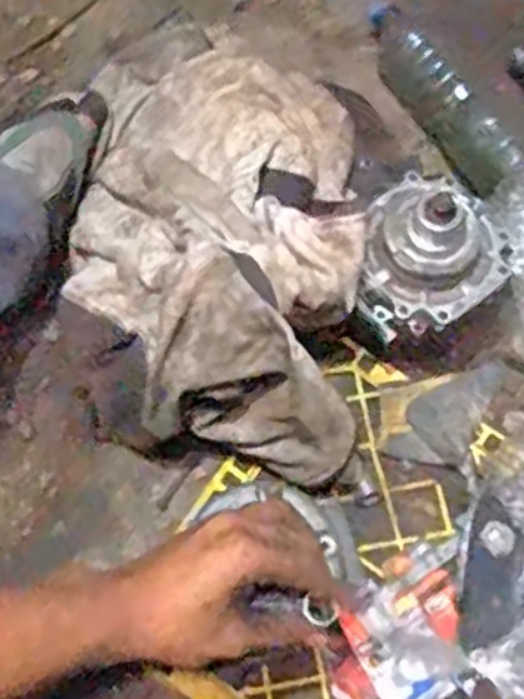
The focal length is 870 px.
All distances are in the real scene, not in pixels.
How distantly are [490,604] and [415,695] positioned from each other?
8.9 cm

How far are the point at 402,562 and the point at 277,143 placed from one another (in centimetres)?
37.5

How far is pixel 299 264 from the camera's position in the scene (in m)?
0.642

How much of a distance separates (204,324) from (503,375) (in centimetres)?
28.6

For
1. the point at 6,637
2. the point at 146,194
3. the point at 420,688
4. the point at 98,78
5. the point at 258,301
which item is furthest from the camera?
the point at 98,78

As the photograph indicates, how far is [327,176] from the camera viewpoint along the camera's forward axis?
31.37 inches

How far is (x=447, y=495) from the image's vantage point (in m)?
0.753

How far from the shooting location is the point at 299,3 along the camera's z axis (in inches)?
37.58

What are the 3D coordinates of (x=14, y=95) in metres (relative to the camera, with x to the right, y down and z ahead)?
(-0.261, -0.267, 0.890)

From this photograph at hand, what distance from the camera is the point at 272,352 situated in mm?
636

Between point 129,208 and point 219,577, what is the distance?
386mm

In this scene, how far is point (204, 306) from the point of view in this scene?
0.626 m

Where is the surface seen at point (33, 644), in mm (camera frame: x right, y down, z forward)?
(-113, 144, 447)

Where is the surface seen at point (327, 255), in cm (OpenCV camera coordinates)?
(5.2, -7.6, 69.2)

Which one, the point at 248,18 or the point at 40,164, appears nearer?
the point at 40,164

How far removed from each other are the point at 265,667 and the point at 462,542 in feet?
0.592

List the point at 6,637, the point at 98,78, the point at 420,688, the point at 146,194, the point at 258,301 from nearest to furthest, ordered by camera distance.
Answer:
the point at 6,637
the point at 258,301
the point at 420,688
the point at 146,194
the point at 98,78

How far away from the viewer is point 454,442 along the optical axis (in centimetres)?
76.4

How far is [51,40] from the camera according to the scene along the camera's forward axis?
3.022 ft

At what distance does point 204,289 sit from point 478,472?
29.0cm

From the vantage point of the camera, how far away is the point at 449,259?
666 mm

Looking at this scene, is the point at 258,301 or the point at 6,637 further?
the point at 258,301

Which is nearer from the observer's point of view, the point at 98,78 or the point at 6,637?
the point at 6,637
